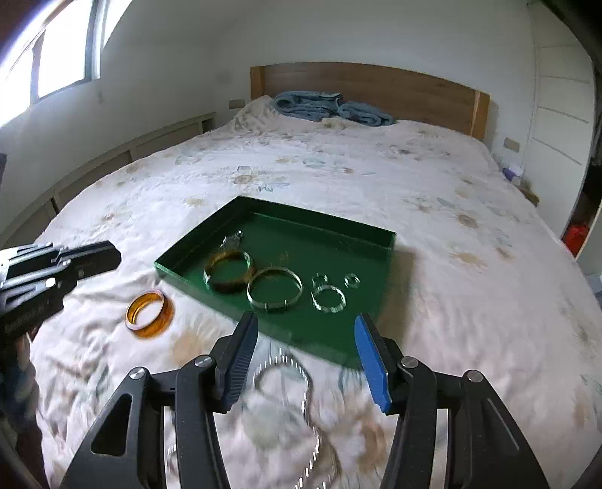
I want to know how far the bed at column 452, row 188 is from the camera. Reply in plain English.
The depth of the bed at column 452, row 188 is 58.4 cm.
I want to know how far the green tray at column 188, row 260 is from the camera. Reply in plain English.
The depth of the green tray at column 188, row 260 is 33.4 cm.
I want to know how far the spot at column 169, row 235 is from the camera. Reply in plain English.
The depth of the spot at column 169, row 235 is 38.3 cm.
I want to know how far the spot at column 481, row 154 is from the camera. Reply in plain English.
The depth of the spot at column 481, row 154 is 96.2 cm.
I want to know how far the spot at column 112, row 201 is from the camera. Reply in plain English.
The depth of the spot at column 112, row 201 is 51.7 cm.
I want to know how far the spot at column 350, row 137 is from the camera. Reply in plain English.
The depth of the spot at column 350, row 137 is 106.4 cm.
